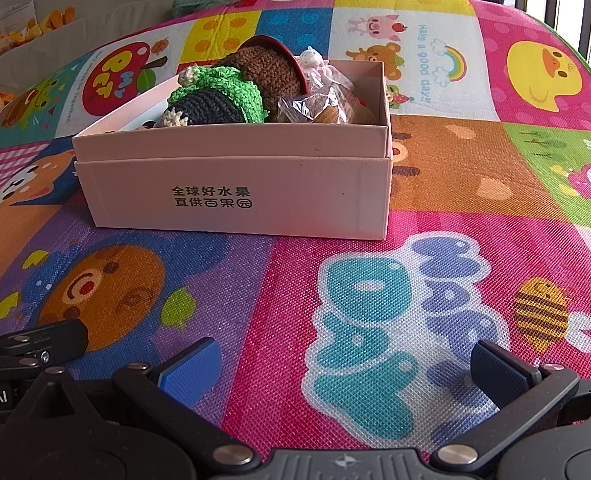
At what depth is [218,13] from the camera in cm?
48.8

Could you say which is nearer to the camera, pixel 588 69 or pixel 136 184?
pixel 136 184

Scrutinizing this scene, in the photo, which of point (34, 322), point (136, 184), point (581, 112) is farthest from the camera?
point (581, 112)

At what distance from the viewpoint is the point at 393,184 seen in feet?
0.87

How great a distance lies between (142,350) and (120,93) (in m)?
0.43

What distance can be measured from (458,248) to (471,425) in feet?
0.36

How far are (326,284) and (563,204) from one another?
201 mm

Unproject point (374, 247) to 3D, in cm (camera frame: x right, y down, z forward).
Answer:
(4.4, 0.4, 21.1)

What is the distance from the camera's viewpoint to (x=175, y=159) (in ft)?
0.67

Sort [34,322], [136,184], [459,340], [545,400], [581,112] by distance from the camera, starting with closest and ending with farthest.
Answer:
[545,400] < [459,340] < [34,322] < [136,184] < [581,112]

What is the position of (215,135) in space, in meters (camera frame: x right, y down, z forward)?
(-0.043, -0.055, 0.193)

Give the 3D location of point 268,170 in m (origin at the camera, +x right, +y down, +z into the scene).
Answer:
(-0.014, -0.036, 0.198)

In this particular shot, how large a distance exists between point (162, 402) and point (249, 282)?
0.409 ft

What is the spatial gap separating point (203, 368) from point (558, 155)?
0.37m

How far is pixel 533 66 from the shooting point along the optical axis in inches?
15.35

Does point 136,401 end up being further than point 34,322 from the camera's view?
No

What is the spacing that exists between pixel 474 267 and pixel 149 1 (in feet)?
4.29

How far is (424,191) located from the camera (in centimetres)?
25.6

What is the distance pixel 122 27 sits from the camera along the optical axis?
1053 mm

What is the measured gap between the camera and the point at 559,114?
364mm

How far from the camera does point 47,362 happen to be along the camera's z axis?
0.14 m

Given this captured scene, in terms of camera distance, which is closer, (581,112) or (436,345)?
(436,345)

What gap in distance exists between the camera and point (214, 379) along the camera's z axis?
0.13 meters
